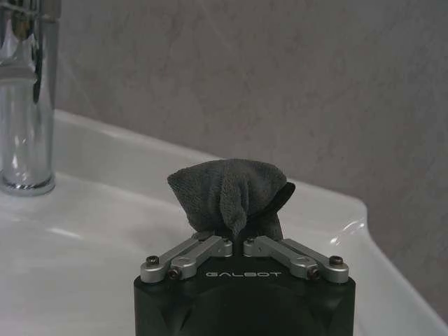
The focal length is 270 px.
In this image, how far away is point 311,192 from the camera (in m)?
0.359

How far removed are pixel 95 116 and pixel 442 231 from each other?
1.743ft

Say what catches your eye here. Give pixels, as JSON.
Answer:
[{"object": "dark grey towel", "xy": [231, 197]}, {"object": "tap", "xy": [25, 98]}]

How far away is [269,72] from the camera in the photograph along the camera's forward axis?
1.051 feet

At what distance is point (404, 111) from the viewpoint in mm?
340

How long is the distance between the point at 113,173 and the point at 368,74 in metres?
0.329

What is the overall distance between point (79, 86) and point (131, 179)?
127 mm

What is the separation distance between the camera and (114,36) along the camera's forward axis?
0.990ft

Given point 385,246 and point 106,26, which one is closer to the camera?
point 106,26

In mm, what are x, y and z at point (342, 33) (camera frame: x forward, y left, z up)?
(304, -137, 152)

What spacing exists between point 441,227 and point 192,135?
0.405 metres

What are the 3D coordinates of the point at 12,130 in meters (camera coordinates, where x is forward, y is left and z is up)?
(0.248, 0.191, 0.035)

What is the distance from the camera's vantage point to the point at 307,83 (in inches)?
12.81

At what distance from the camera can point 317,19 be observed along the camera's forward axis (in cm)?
29.8

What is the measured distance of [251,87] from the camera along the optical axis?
0.327 meters

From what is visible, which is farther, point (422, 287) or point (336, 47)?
point (422, 287)

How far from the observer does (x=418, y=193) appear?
1.279 ft
